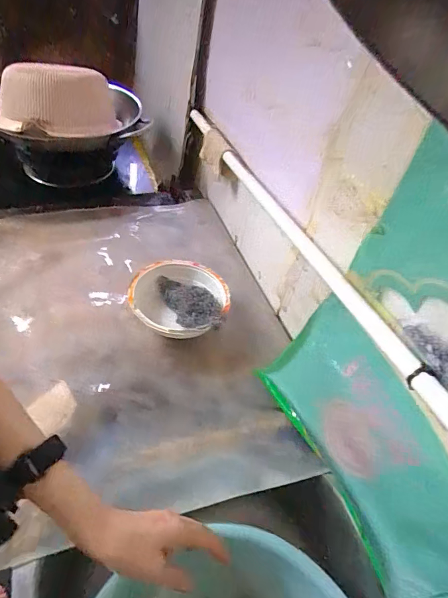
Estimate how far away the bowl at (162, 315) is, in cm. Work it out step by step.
Edge pixels: (126, 299), (230, 299)
Physical size ~ 16.7 cm
Size in the image = 230 - 126 = 104 px
Focal length ~ 390 px
Distance from the camera = focal length * physical size / size in the image = 390 * 16.7 / 104 = 62.6 cm
